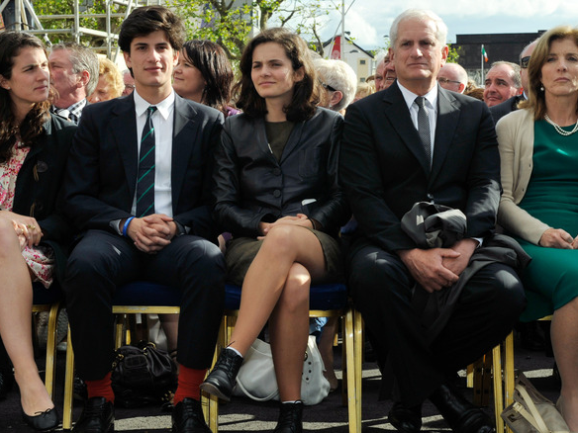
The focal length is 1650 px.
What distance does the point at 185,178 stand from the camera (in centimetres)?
803

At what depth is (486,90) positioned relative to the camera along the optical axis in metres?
13.6

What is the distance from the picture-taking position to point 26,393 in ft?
22.5

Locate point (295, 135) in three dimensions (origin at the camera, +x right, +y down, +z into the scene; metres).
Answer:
(0.03, -0.39, 8.00)

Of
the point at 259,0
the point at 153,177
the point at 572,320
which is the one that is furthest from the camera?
the point at 259,0

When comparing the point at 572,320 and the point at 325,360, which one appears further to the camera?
the point at 325,360

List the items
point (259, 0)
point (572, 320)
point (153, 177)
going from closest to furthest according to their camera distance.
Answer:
1. point (572, 320)
2. point (153, 177)
3. point (259, 0)

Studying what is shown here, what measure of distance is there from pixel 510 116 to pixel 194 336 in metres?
2.18

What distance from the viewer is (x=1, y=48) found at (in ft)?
27.5

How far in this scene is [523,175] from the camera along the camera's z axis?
7.88 meters

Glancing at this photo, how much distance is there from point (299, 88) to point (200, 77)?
2.17 m

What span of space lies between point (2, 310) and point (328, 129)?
6.32 ft

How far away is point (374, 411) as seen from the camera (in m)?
8.10

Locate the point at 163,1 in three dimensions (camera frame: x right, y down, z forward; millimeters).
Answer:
(-3736, -6424, 49074)

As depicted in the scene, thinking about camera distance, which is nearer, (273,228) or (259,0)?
(273,228)

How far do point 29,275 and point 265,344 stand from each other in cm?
193

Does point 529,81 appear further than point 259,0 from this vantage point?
No

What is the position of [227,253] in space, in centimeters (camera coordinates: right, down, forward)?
(-29, 17, 771)

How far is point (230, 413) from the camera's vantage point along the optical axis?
8131 mm

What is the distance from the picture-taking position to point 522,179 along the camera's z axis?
7.89 meters

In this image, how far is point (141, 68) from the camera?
815 cm

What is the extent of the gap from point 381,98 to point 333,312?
1245 millimetres

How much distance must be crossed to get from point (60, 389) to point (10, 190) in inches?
49.5
